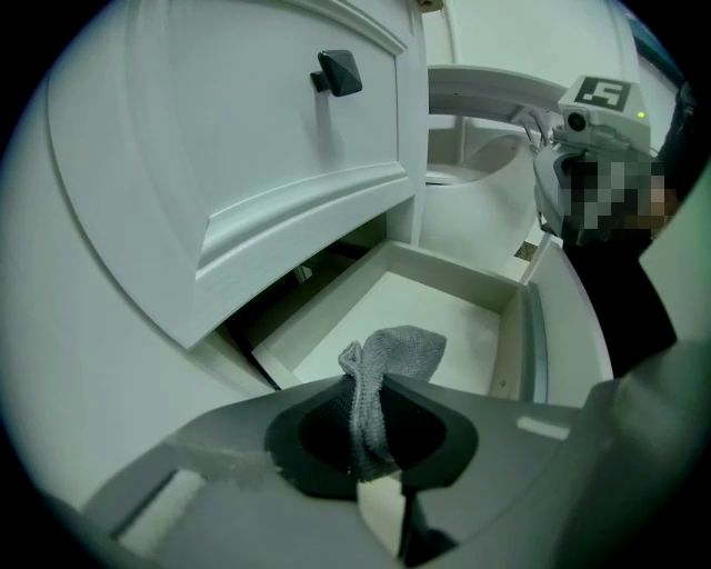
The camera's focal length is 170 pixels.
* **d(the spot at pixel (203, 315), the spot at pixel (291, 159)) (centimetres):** 9.8
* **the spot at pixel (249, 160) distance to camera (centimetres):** 6.2
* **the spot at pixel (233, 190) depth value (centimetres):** 6.3
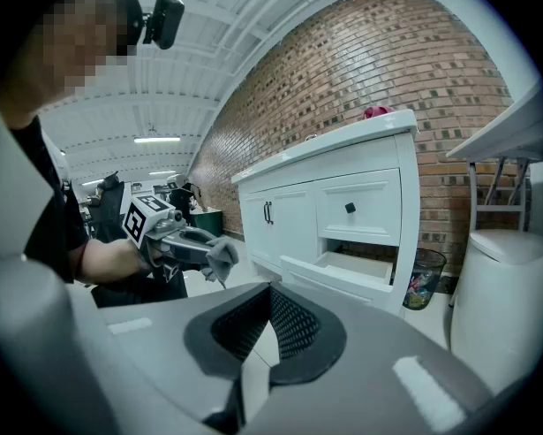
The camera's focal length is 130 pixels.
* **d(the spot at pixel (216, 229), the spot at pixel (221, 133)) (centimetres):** 196.5
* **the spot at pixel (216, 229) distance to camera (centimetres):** 265.7
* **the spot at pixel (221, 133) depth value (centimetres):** 234.5
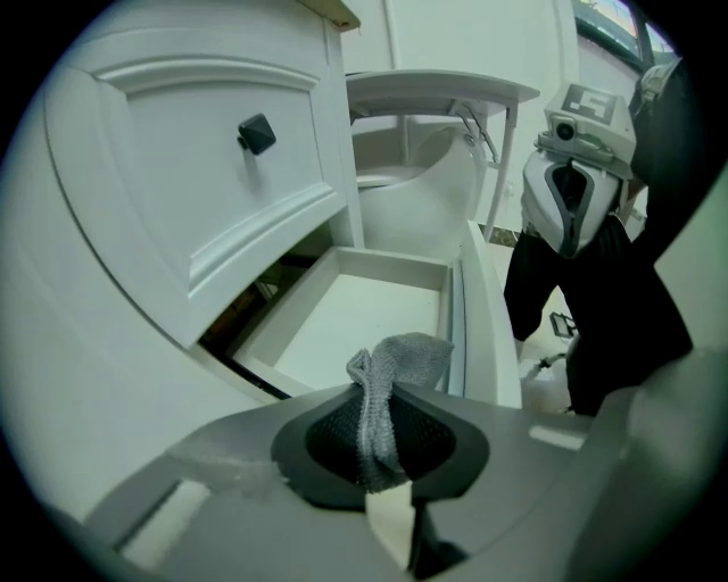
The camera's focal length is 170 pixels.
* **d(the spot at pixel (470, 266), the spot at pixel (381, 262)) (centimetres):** 16.1
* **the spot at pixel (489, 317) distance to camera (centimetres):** 10.5
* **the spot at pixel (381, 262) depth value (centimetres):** 30.8
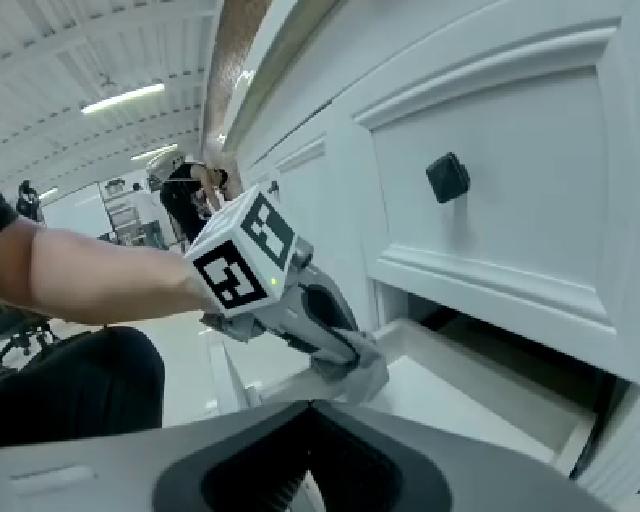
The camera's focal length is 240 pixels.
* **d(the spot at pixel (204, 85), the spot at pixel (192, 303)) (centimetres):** 488.1
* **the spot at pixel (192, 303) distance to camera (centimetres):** 23.3
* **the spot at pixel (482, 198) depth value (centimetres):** 16.0
